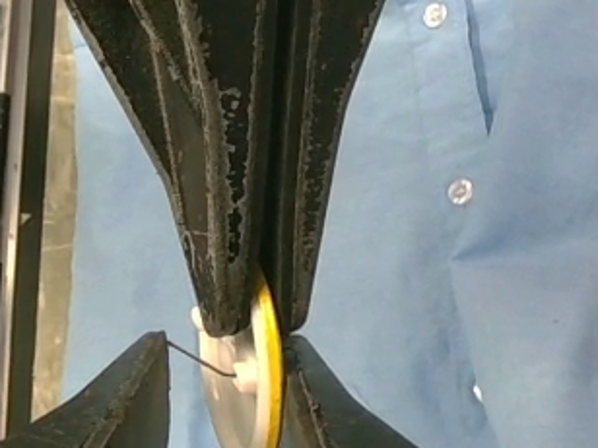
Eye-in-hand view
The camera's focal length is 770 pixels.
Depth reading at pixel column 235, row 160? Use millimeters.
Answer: 110
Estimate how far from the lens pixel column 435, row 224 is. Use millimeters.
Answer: 336
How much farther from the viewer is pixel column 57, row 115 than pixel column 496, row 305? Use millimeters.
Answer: 209
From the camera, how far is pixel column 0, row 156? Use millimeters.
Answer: 490
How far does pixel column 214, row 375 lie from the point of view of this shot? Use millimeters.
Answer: 137
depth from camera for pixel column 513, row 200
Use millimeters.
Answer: 291
